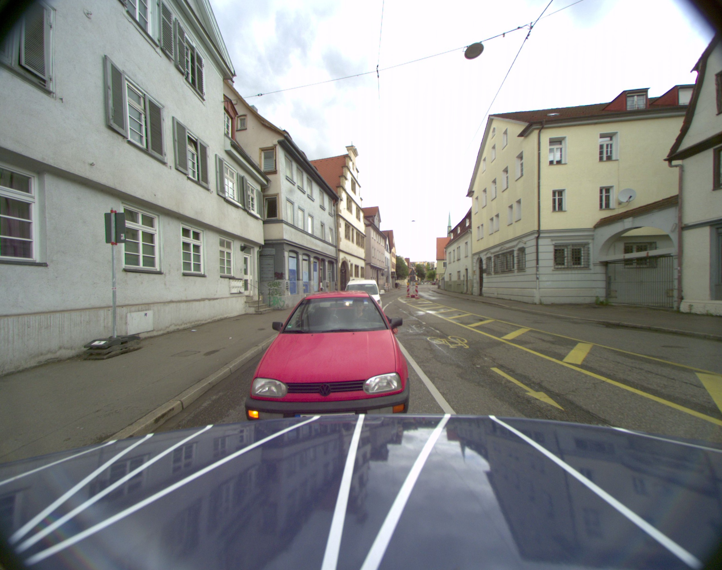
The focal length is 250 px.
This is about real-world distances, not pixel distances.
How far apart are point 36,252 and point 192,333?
4180 millimetres

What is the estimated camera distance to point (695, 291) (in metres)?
10.1

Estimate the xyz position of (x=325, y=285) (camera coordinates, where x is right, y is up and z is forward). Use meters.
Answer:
(-3.07, 0.23, 21.04)

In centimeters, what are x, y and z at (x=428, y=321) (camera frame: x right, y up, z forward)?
(276, -142, 1063)

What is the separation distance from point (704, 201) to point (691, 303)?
3.99 m

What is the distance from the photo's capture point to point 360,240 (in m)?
32.1

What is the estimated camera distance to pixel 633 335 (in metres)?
7.81

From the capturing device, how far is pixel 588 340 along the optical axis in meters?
7.01

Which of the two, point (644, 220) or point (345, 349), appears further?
point (644, 220)

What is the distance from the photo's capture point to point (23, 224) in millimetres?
4494

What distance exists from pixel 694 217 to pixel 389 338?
1495 cm

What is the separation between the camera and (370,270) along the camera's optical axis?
123 ft

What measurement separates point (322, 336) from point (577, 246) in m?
17.9

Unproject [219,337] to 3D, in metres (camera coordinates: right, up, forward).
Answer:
(-4.31, -1.48, 7.63)

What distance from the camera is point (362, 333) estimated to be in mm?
4199

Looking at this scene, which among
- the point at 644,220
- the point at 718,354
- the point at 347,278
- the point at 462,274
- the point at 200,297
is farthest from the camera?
the point at 462,274

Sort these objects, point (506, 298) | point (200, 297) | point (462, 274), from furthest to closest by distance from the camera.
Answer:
1. point (462, 274)
2. point (506, 298)
3. point (200, 297)

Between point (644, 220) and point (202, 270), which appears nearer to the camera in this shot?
point (202, 270)

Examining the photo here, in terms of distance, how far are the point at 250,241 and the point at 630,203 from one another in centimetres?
2109

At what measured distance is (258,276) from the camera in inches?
529

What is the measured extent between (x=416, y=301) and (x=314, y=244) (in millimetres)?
10007

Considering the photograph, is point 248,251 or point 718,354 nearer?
point 718,354

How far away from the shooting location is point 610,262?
14245 mm
